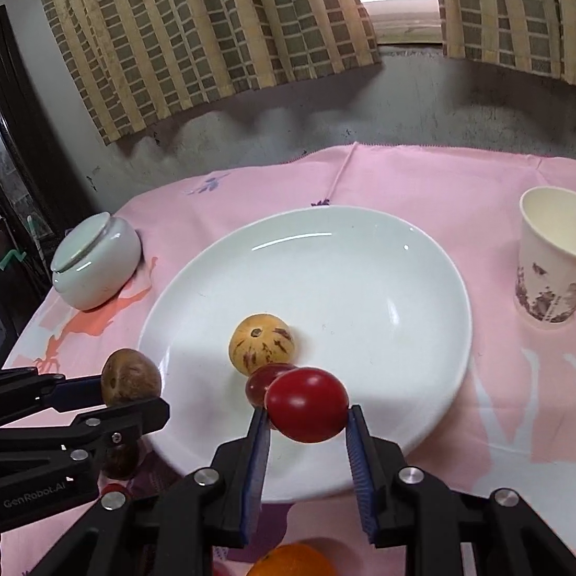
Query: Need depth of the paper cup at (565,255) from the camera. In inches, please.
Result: 5.1 in
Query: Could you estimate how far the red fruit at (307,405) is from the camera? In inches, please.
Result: 4.4 in
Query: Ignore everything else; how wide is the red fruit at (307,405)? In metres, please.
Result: 0.031 m
